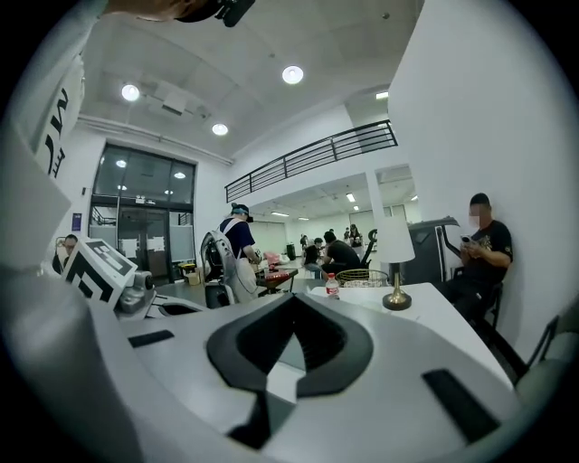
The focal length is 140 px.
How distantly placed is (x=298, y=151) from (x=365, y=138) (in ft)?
6.151

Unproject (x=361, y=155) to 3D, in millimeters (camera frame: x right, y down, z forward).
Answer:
(1558, -1669, 2724)

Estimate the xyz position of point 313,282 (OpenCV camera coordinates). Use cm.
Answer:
(52.0, 135.6, 332.7)

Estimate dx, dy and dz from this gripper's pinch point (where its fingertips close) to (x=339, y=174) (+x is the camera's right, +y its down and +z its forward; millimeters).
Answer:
(1101, -1324, 2896)

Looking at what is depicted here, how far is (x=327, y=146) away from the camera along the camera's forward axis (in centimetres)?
330.3

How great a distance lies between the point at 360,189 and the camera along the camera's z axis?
159.88 inches

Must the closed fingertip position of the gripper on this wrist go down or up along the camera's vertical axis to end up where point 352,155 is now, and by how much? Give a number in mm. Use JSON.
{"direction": "up", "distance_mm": 1825}

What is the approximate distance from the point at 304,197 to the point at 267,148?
2.293 metres

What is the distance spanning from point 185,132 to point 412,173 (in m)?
7.093

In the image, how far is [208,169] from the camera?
4.932m

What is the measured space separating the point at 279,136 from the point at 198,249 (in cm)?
498.1

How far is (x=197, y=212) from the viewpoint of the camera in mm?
4516

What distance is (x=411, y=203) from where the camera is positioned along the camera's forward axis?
5.251 metres

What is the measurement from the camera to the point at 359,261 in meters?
1.940

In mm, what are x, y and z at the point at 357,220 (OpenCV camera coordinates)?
(3264, -452, 6532)

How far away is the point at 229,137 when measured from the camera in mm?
4864

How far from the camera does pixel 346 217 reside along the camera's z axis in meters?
6.567

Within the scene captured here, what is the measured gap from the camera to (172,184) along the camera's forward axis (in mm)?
4002

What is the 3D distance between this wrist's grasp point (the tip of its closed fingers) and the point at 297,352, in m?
0.381

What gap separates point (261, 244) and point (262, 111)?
19.538ft

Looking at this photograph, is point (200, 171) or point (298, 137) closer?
point (298, 137)

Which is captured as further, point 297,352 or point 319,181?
point 319,181

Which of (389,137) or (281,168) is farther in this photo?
(281,168)

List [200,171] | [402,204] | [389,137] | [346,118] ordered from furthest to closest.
[402,204]
[200,171]
[346,118]
[389,137]

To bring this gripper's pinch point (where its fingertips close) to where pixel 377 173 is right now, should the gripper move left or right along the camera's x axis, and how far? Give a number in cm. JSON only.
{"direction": "right", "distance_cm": 197.2}

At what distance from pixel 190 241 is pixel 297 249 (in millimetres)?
5512

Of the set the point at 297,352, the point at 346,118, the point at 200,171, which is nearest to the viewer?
the point at 297,352
